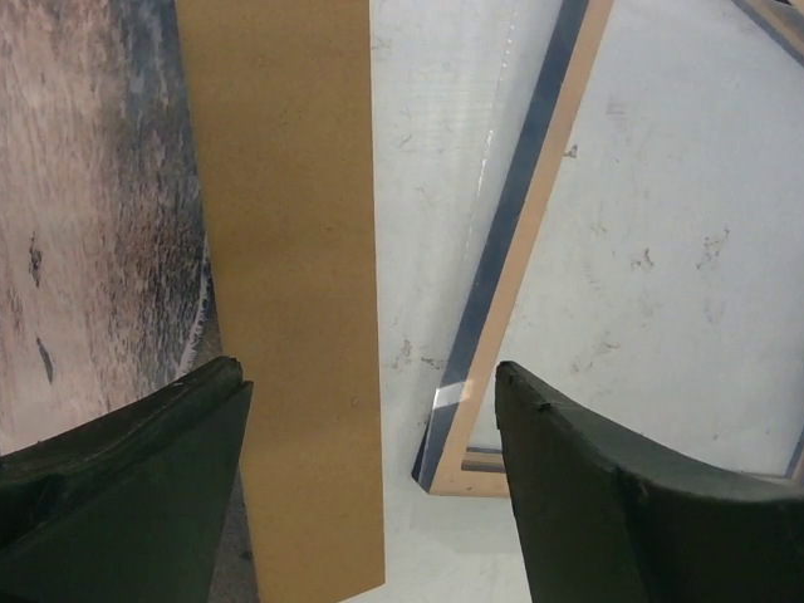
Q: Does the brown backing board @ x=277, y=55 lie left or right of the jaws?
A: Left
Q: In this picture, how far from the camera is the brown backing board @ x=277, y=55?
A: ~0.211 m
